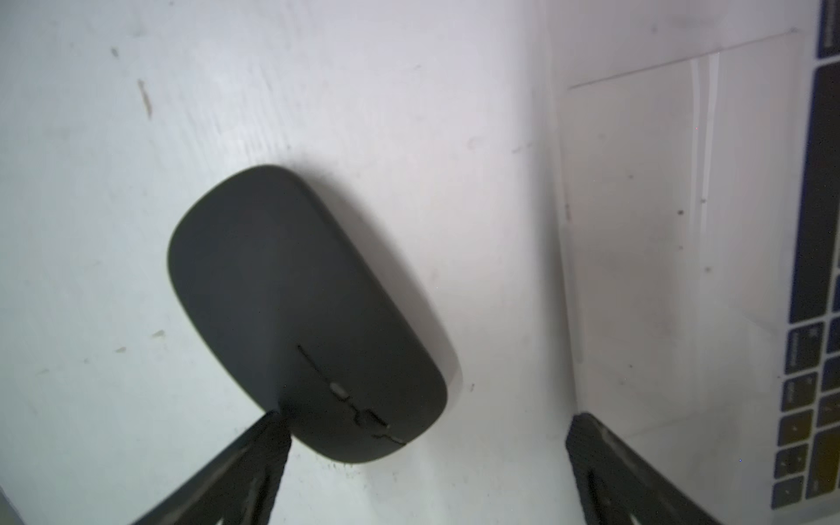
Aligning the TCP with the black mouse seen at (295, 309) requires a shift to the left.
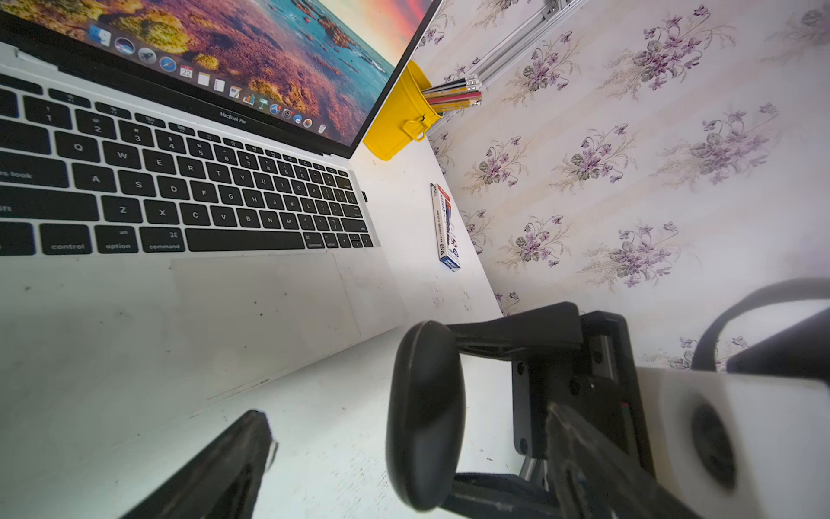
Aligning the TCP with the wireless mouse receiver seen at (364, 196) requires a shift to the left.
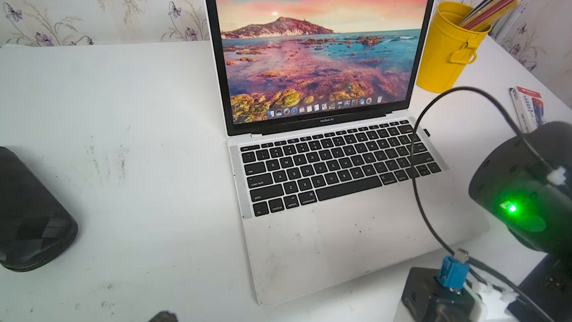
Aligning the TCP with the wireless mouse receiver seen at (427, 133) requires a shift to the right.
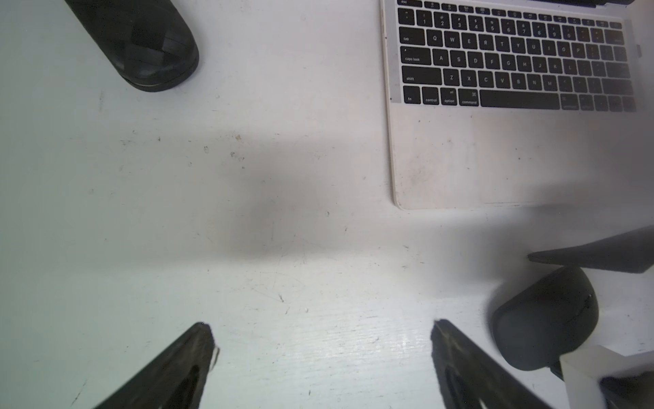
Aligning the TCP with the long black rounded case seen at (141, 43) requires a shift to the left.
